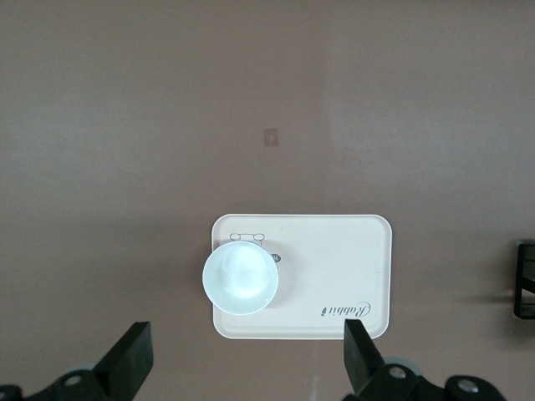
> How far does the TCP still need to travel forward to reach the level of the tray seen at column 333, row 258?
Approximately 15.4 inches.
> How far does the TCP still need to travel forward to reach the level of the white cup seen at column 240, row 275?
Approximately 14.8 inches.
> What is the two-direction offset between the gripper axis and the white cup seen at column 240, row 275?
It's 1.6 inches to the left and 3.6 inches down in the gripper's frame.
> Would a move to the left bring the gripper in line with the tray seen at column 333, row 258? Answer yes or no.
No.
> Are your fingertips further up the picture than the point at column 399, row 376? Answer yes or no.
Yes.
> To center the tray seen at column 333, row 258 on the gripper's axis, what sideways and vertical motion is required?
The alignment correction needed for the tray seen at column 333, row 258 in the gripper frame is 4.7 inches to the right and 2.6 inches down.
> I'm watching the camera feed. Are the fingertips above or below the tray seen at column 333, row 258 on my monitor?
The fingertips appear below the tray seen at column 333, row 258 in the picture.
